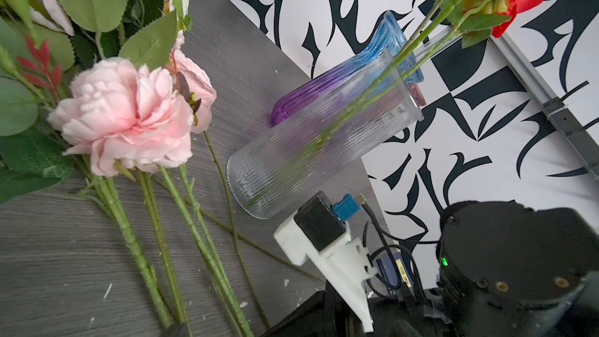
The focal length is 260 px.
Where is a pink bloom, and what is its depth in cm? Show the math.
Position in the image: (125, 118)
Edges: (71, 147), (178, 94)
Size in the image = √((178 − 71)² + (147 − 94)²) = 119 px
Actual size ≈ 6.6 cm
Depth = focal length × actual size / size in the image = 260 × 6.6 / 119 = 14.4 cm
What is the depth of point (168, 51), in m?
0.190
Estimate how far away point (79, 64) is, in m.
0.190
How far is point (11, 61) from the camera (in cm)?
15.1
